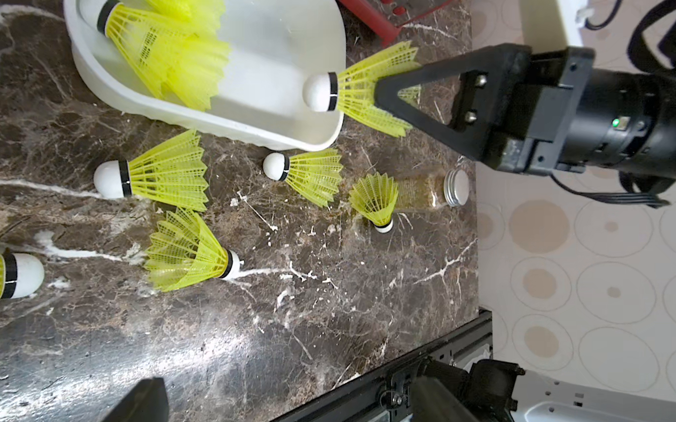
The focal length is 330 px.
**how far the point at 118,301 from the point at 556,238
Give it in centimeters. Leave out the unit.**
79.4

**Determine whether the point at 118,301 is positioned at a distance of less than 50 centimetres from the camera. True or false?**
true

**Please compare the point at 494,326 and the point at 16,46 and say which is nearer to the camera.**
point at 16,46

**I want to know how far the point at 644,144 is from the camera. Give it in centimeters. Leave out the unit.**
22.6

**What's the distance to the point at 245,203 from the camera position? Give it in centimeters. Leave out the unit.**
33.1

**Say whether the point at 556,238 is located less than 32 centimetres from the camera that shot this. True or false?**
false

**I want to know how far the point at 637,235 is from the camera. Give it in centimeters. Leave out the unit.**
68.0

